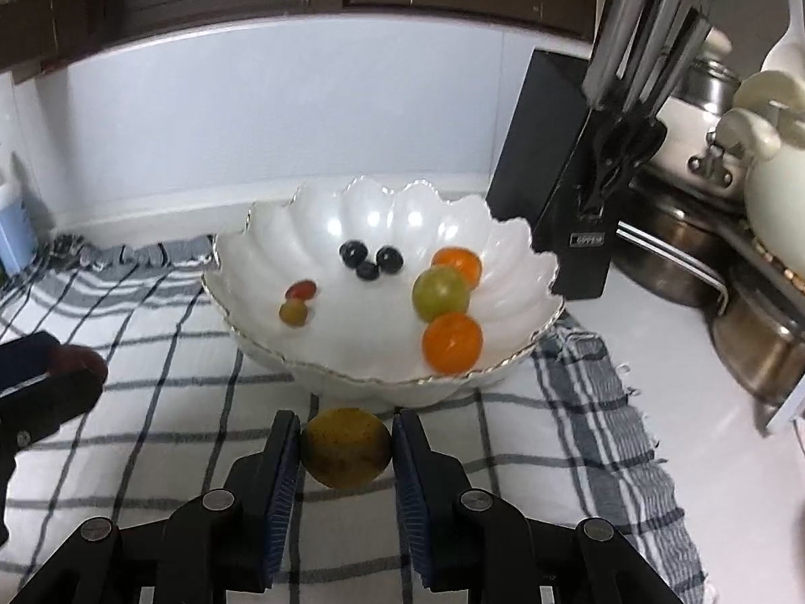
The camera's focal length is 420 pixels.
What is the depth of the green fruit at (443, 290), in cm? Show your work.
Physical size ≈ 4.7 cm
Edges: (412, 300), (467, 284)
Size in pixels = √((467 − 412)² + (300 − 284)²) = 57 px
Distance from the camera = focal length × physical size ÷ size in pixels = 420 × 4.7 ÷ 57 = 34.6 cm
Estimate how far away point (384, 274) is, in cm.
40.0
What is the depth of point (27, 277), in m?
0.409
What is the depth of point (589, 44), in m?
0.418
